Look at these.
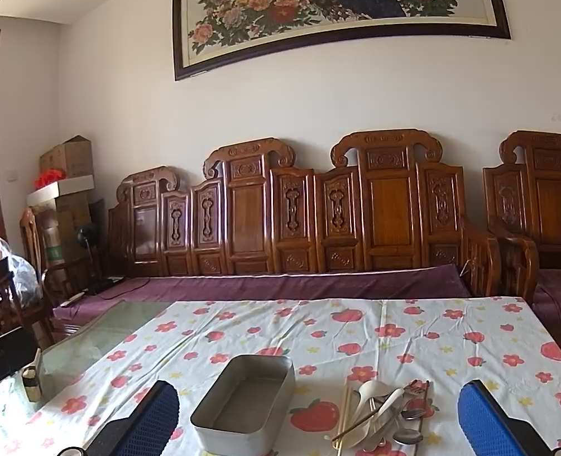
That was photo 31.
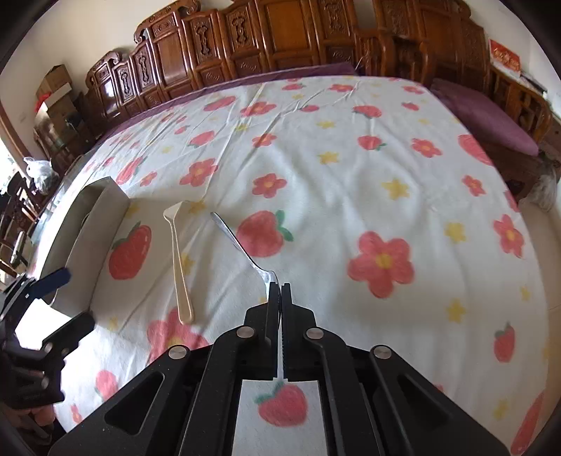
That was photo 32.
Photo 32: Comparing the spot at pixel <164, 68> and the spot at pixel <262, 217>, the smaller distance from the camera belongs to the spot at pixel <262, 217>.
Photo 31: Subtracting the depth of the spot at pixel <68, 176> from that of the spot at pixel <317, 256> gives -0.38 m.
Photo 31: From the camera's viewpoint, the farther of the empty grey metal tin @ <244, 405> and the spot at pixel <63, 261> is the spot at pixel <63, 261>.
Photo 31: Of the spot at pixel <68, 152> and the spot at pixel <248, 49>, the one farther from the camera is the spot at pixel <68, 152>.
